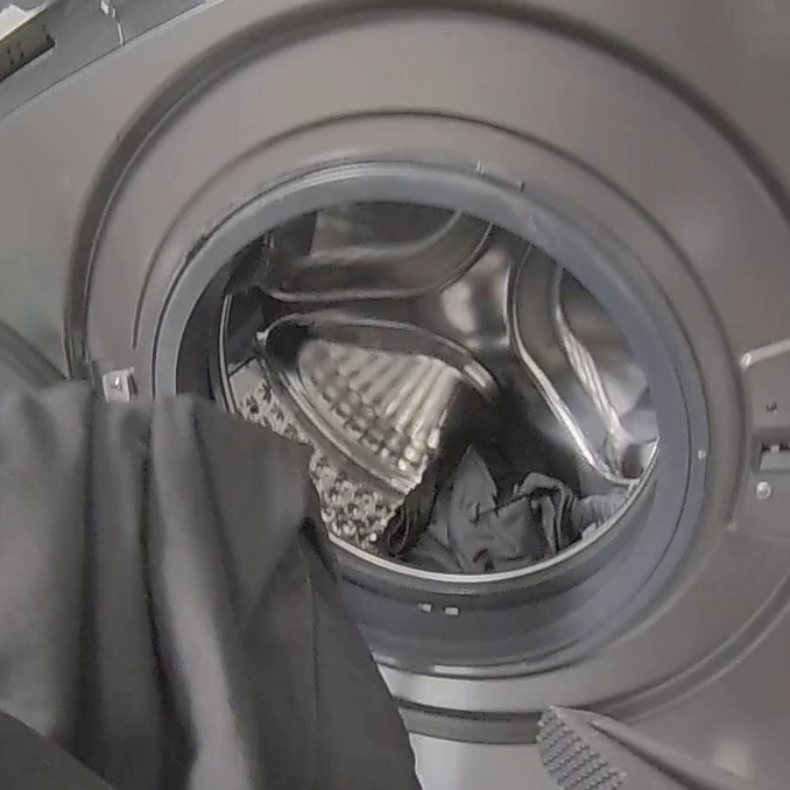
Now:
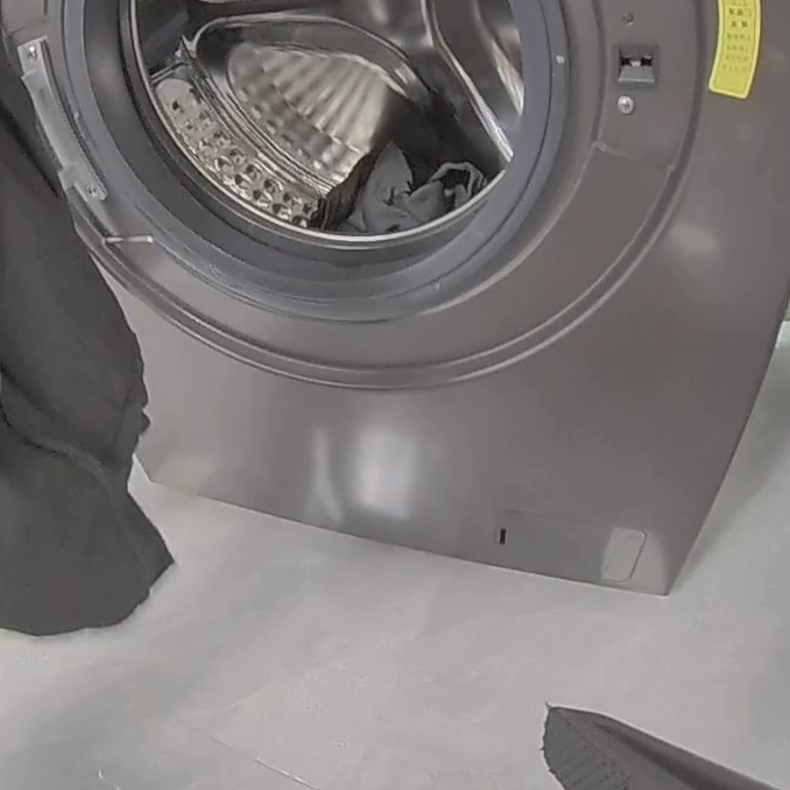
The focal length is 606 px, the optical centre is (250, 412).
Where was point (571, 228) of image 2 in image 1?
[697, 604]
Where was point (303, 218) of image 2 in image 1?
[387, 535]
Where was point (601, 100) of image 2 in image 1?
[738, 484]
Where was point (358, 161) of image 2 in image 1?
[434, 461]
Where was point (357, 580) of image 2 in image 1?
out of view
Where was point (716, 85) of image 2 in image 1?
out of view
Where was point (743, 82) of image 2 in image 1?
out of view
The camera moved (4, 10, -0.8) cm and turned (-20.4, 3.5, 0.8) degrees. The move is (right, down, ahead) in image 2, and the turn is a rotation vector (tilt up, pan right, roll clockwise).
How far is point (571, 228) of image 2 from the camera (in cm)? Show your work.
Match in image 1: (697, 604)
Lens distortion: too large to triangulate
Estimated depth ≈ 31.1 cm
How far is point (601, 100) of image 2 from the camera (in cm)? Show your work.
Match in image 1: (738, 484)
Lens distortion: too large to triangulate
Estimated depth ≈ 25.7 cm
